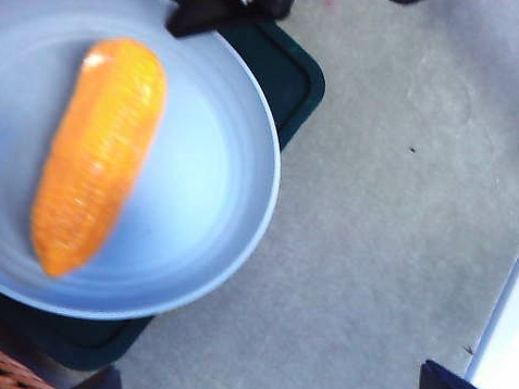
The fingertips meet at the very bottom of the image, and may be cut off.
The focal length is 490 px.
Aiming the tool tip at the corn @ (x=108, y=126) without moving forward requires 87mm to the left and 45mm up.
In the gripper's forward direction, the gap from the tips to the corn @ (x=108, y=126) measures 162mm.
